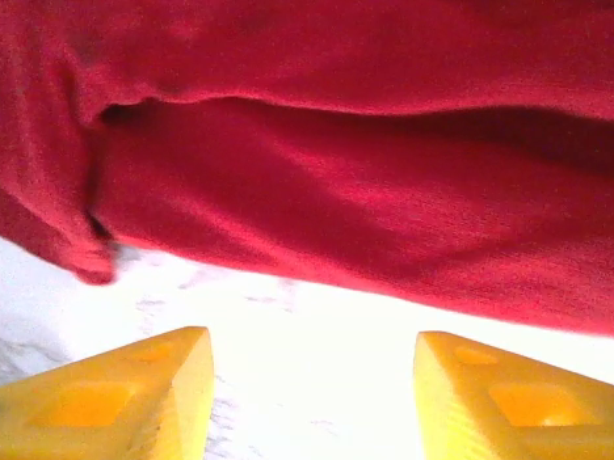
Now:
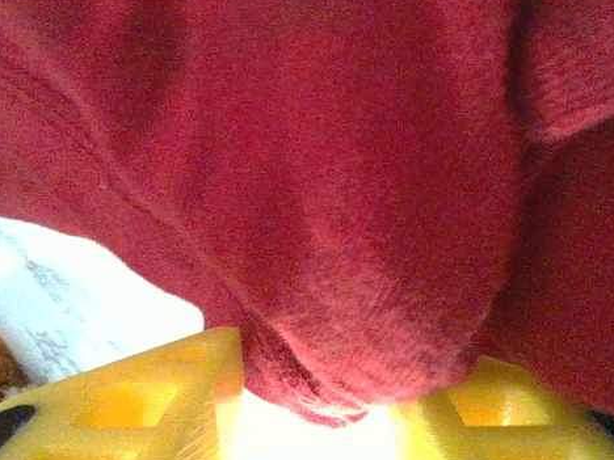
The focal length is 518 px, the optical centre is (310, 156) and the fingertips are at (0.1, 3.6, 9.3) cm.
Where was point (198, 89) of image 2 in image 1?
[2, 119]
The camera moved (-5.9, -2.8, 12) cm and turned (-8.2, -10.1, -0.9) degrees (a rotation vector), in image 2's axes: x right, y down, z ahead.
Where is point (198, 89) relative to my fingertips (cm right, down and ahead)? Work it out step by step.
Same point in image 1: (2, 119)
Lens distortion: too large to triangulate
Depth ≈ 8.4 cm
Right of the camera = (x − centre x) × depth ÷ focal length = (198 − 310) × 8.4 ÷ 518 = -1.8 cm
Down from the camera = (y − centre y) × depth ÷ focal length = (89 − 156) × 8.4 ÷ 518 = -1.1 cm
From the fingertips = (right, down, depth) − fingertips = (-1.8, -1.1, 8.4) − (0.1, 3.6, 9.3) = (-1.9, -4.7, -0.9) cm
Would the fingertips close on that exact spot? no
